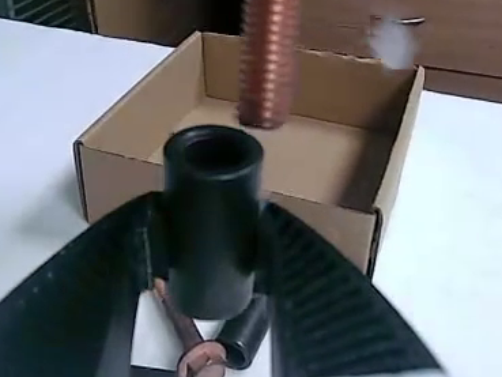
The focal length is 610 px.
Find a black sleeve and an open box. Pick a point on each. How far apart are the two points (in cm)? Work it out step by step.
Black sleeve: at (214, 227), depth ≈ 12.1 cm
Open box: at (121, 168), depth ≈ 30.3 cm
Gap in the image plane ≈ 5.1 cm
Depth gap = 30.3 - 12.1 = 18.2 cm
Straight-line distance = √(gap in the image plane² + depth gap²) = √(5.1² + 18.2²) = 18.9 cm
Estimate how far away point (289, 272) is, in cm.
10.9
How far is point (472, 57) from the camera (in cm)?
116.2
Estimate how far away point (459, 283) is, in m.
0.296
